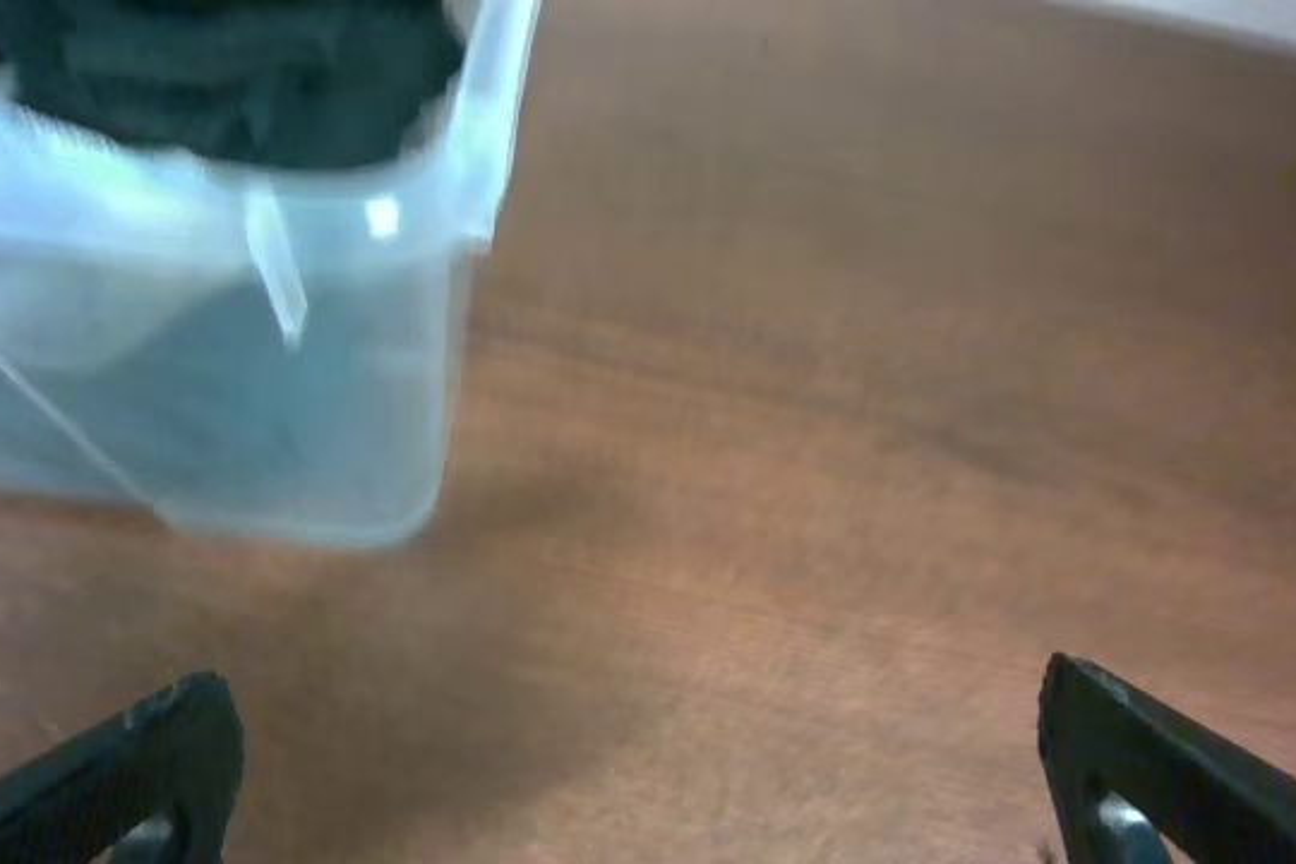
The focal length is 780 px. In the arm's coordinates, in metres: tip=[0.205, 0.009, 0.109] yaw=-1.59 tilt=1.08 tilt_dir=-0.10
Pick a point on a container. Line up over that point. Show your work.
Container: at (159, 325)
Spot straight below the gripper: (534, 860)
Error right in the image ~ -0.080 m
Error up in the image ~ 0.069 m
Image right, in the arm's axes = (cos(yaw), sin(yaw)) = (cos(-1.59), sin(-1.59)) = (-0.019, -1.000)
Image up, in the arm's axes = (-sin(yaw), cos(yaw)) = (1.000, -0.019)
Move = error right * image right + error up * image up = -0.080 * (-0.019, -1.000) + 0.069 * (1.000, -0.019) = (0.071, 0.079) m
Target = tip + move = (0.205, 0.009) + (0.071, 0.079) = (0.276, 0.088) m
Distance to move = sqrt(0.071**2 + 0.079**2) = 0.106 m
Lined up before moving (within 0.02 m)? 0.106 >= 0.02, so no
